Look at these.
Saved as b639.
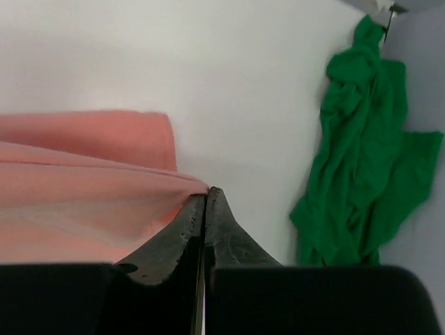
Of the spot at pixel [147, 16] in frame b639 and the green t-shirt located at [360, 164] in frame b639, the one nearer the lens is the spot at pixel [147, 16] in frame b639.
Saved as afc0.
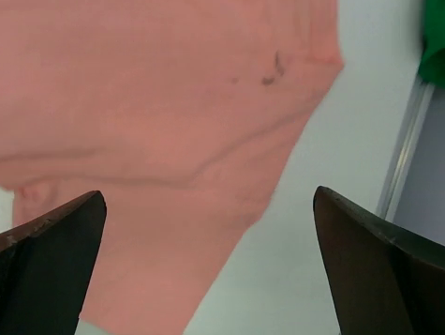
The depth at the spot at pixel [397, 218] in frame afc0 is four hundred thirty-eight millimetres.
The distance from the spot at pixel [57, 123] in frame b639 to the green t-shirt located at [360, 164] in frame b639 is three hundred seven millimetres.
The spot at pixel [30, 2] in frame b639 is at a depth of two hundred ninety-five millimetres.
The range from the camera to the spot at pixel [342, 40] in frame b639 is four hundred twenty-eight millimetres.
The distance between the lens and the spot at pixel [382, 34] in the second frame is three hundred eighty-three millimetres.
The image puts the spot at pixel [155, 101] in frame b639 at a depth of three hundred forty-eight millimetres.
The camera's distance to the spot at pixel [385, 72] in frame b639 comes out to four hundred twenty millimetres.
